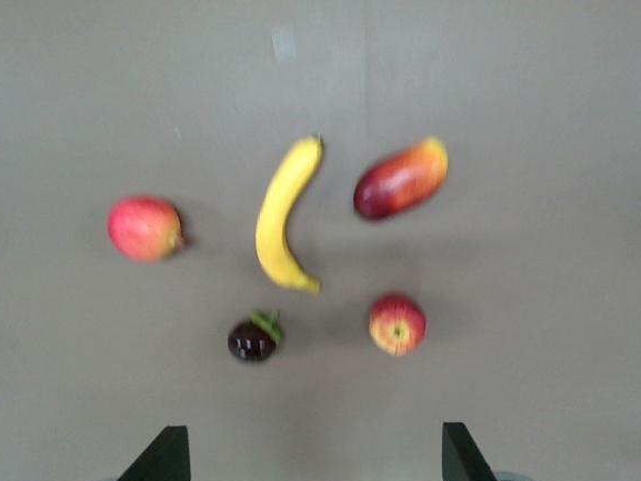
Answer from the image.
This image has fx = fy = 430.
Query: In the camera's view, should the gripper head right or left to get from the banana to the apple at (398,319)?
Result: Right
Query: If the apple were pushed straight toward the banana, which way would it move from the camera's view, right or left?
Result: Left
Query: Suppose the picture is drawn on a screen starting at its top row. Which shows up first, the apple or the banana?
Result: The banana
